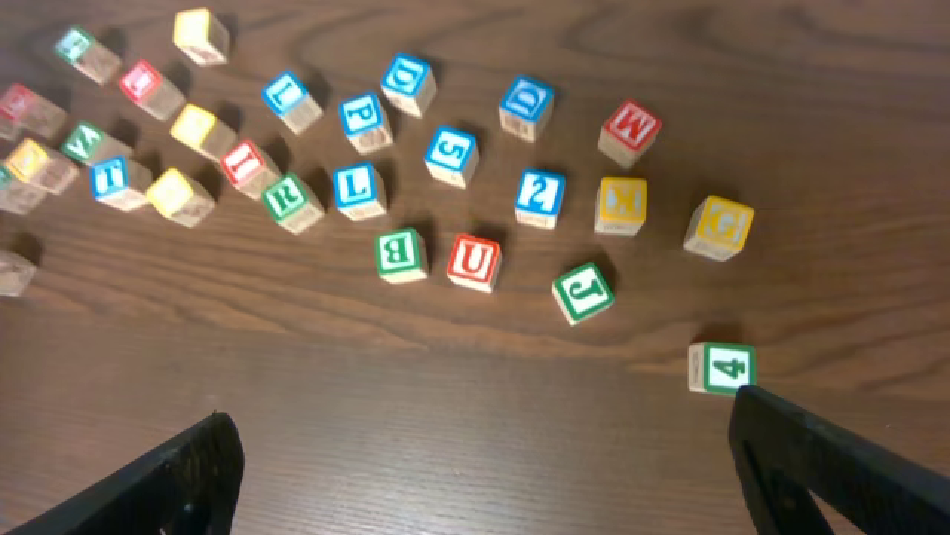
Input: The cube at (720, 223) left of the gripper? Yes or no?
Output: No.
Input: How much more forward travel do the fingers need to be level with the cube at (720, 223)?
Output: Roughly 225 millimetres.
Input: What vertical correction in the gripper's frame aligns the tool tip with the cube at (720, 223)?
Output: 34 millimetres down.
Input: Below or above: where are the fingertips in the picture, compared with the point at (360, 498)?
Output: Above.
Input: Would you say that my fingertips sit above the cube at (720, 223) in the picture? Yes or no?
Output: No.
